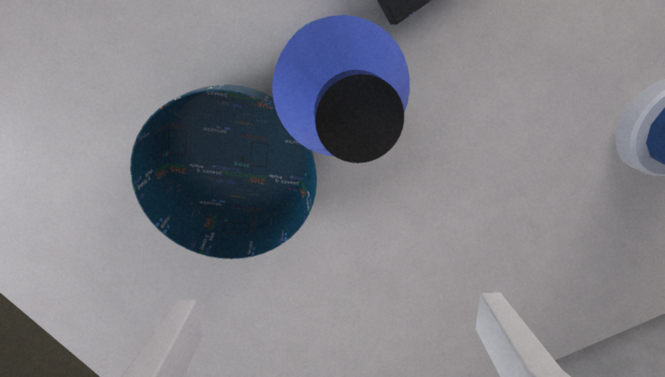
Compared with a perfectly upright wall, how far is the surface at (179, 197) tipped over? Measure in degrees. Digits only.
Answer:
13
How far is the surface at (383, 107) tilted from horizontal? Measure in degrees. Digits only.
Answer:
0
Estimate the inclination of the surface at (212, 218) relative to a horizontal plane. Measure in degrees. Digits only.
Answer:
76
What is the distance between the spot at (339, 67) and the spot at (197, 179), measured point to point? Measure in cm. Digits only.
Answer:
23.2
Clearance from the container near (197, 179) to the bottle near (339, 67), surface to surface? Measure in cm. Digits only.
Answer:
0.9
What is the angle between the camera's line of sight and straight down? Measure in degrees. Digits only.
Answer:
24
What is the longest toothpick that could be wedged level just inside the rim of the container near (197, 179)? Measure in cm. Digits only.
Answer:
13.3
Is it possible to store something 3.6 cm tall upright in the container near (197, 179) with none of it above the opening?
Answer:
Yep
